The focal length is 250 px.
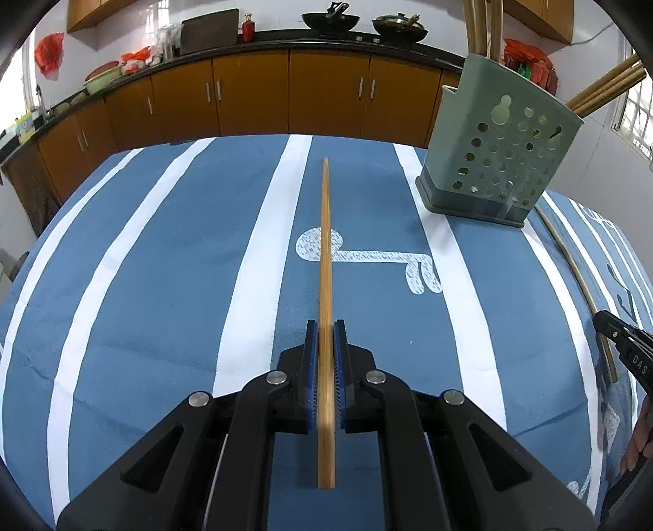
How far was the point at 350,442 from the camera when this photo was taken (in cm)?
9.5

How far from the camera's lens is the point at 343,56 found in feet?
2.864

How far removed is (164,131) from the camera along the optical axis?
3.482 feet

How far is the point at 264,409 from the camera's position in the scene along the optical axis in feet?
0.198

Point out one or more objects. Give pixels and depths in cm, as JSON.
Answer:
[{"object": "chopstick", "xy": [325, 261], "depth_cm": 15.3}, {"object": "holder", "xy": [496, 142], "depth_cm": 14.6}]

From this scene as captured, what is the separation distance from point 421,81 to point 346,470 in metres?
1.412

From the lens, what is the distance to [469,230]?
0.645ft

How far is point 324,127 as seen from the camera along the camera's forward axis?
117.2 centimetres

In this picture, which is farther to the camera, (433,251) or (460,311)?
(433,251)

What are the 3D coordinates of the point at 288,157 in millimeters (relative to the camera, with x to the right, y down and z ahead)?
(-39, -114, 249)

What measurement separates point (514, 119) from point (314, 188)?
0.598ft

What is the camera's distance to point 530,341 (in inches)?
5.06

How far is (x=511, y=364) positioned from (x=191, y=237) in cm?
23.9

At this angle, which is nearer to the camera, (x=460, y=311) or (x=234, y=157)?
(x=460, y=311)

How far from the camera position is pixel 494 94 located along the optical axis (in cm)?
11.4

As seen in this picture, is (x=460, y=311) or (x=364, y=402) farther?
(x=460, y=311)

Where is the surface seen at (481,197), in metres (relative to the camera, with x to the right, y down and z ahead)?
(0.142, -0.061, 0.191)

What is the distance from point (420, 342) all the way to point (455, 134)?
0.150 metres
